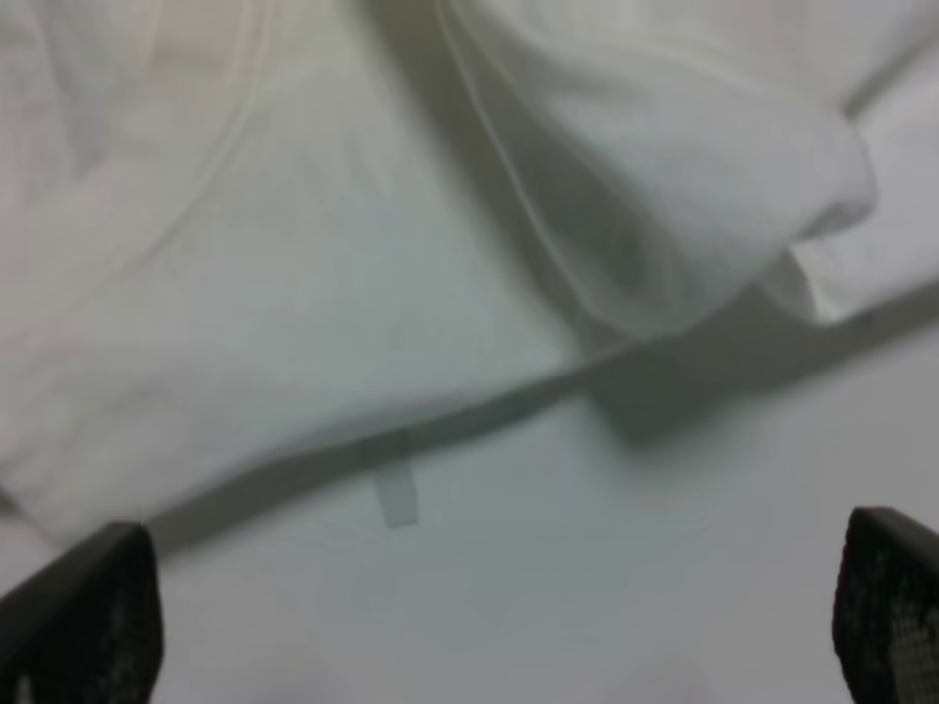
> Where's the white cloth at x=258, y=264 relative to you, gripper frame, all three ways, in mm?
Left: 52 mm, up: 16 mm, forward: 99 mm
